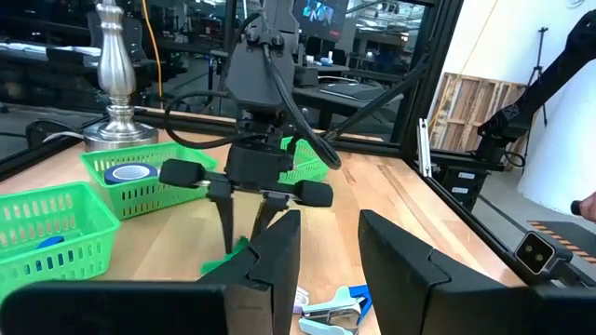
Prompt: In the camera image, which side of the blue tape roll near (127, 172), right or left, is the one farther from the gripper?
Response: left

Prompt: To bring the blue tape roll and the gripper together by moving only the blue tape roll, which way should it go in the camera view: right or left?
Response: right

